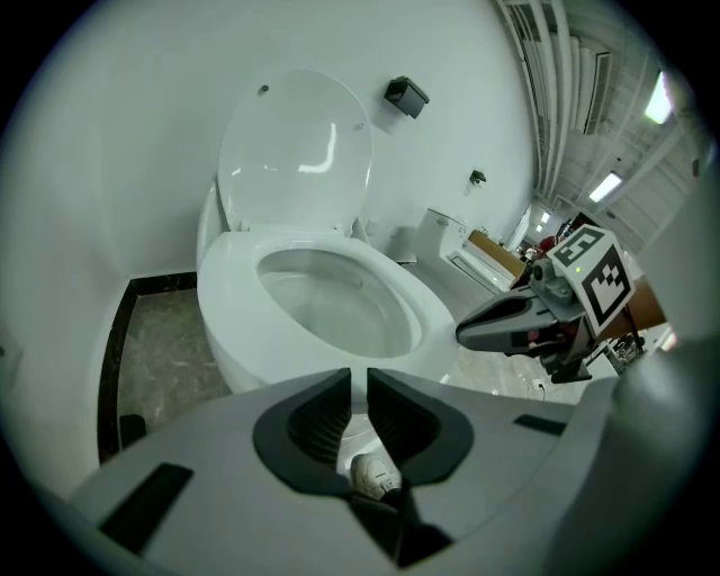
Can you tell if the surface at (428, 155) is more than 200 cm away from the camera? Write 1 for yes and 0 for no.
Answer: 0
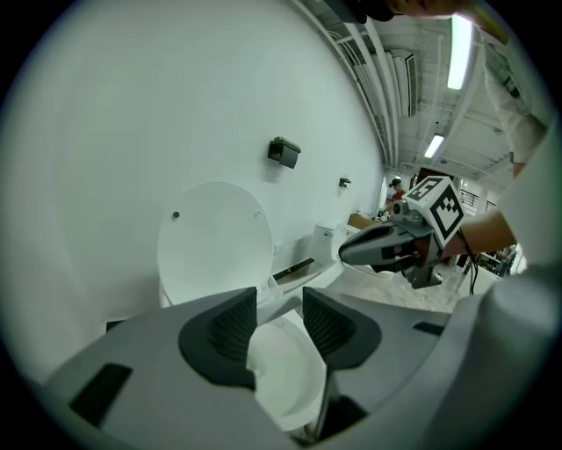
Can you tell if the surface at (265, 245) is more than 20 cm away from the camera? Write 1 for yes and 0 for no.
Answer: 1
